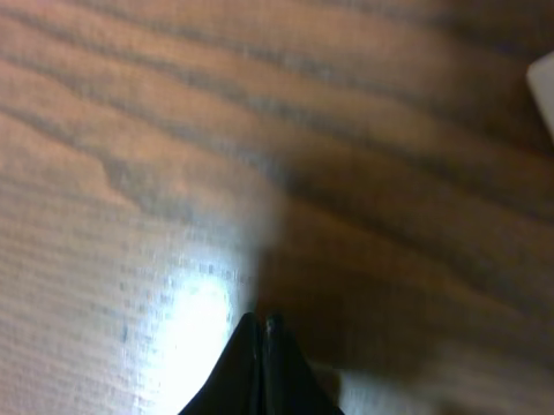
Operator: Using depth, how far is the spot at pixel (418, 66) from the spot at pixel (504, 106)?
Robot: approx. 0.021 m
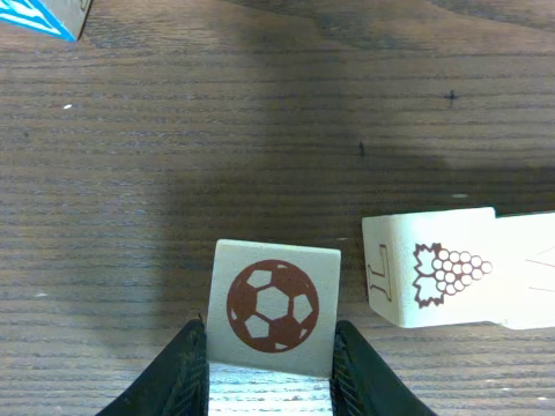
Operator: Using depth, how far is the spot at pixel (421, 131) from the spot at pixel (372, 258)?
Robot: approx. 0.050 m
